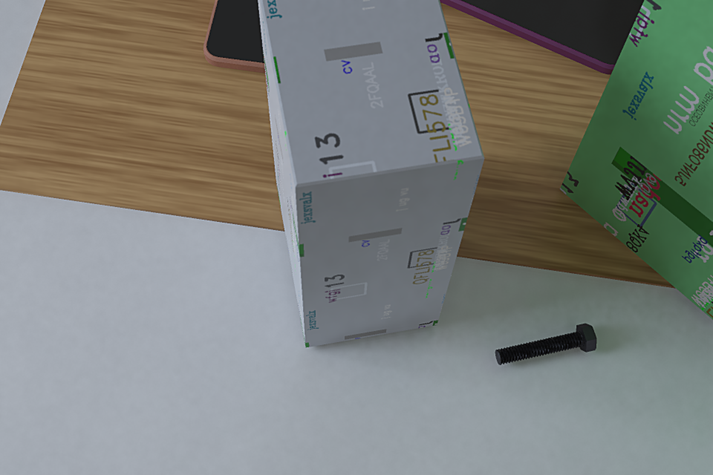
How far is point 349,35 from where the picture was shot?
354mm

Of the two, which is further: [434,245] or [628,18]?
[628,18]

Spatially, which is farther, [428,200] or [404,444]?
[404,444]

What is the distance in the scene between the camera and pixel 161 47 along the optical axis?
0.549 meters

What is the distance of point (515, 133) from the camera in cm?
53.1

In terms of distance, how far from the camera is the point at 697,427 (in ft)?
1.526

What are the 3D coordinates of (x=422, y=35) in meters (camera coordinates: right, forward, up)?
(0.024, 0.355, 0.073)

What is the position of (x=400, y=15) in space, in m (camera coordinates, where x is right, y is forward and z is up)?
(0.016, 0.358, 0.081)

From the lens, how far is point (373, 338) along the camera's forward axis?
0.480 meters

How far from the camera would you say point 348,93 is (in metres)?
0.343

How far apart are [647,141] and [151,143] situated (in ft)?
0.835

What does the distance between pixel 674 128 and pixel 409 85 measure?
0.441ft

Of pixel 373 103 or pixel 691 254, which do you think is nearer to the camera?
pixel 373 103

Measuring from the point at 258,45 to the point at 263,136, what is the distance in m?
0.055

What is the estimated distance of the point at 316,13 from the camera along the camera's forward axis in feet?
1.173

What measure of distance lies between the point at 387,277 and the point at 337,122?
0.096 metres

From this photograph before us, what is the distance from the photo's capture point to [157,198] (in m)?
0.508

